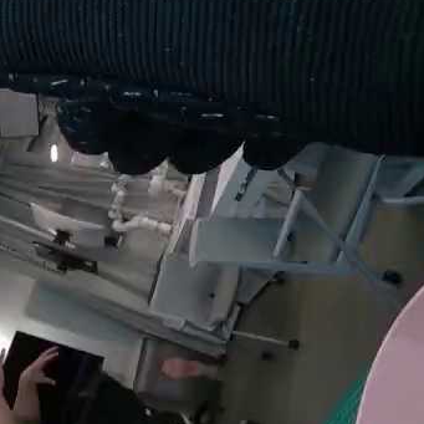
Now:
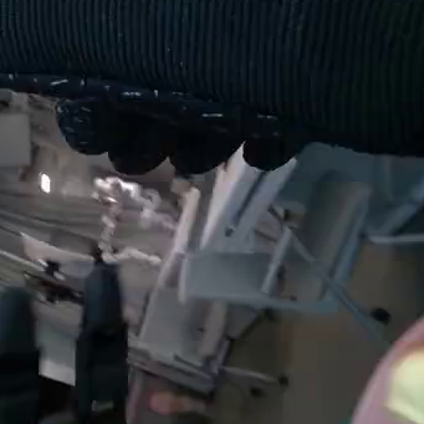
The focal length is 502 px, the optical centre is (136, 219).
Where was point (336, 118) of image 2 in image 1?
on the gripper
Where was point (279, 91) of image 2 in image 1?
on the gripper
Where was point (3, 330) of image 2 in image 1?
moved
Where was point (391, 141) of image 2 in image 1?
on the gripper
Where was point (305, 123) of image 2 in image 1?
on the gripper
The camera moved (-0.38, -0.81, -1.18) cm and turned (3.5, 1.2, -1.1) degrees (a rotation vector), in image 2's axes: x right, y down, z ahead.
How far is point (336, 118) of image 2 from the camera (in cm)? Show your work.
In image 1: it moves with the camera, so can't triangulate
Estimated depth ≈ 7.6 cm
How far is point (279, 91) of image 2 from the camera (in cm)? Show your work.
In image 1: it moves with the camera, so can't triangulate
Estimated depth ≈ 7.7 cm
